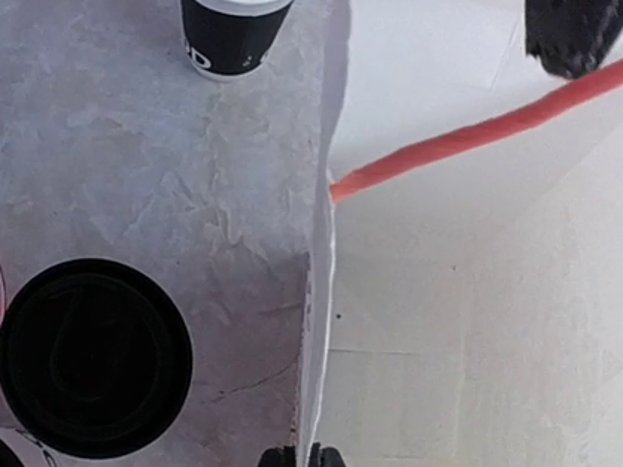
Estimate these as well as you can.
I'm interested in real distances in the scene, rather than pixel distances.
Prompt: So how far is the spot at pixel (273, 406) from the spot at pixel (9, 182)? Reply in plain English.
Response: Roughly 23.9 cm in a straight line.

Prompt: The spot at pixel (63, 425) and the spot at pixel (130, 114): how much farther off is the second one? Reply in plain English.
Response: Something like 17.3 cm.

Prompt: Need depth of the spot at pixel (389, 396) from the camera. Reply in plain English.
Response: 33.9 cm or so.

